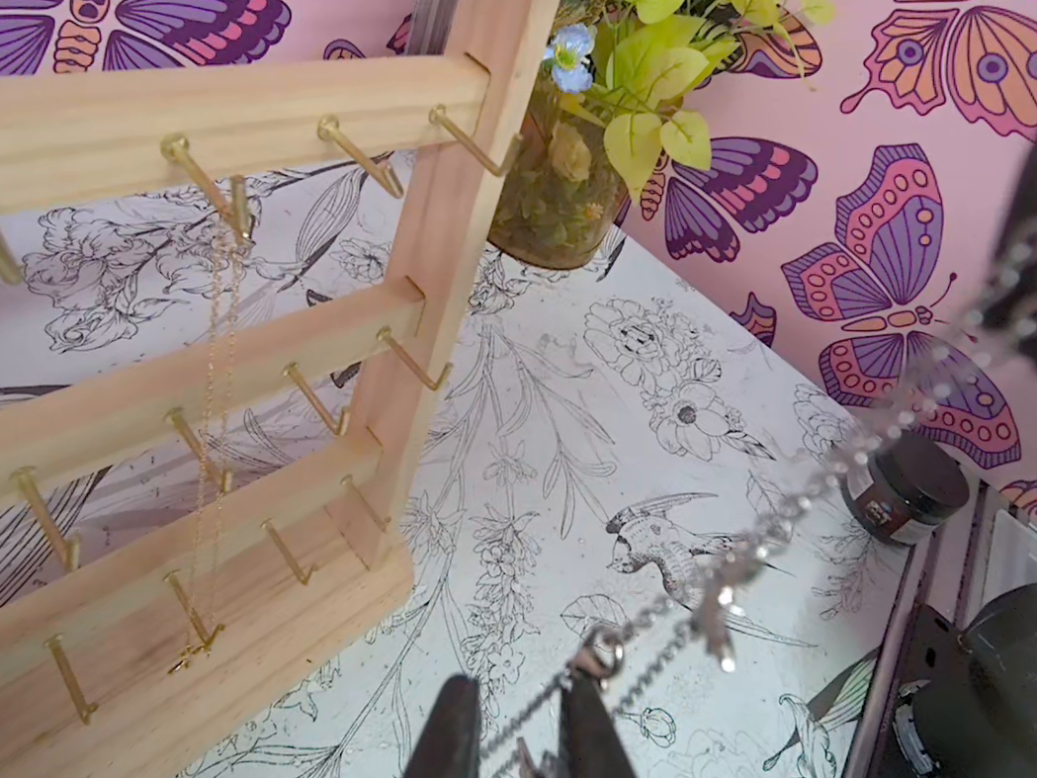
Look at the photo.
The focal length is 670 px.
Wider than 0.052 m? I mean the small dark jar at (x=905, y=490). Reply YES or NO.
YES
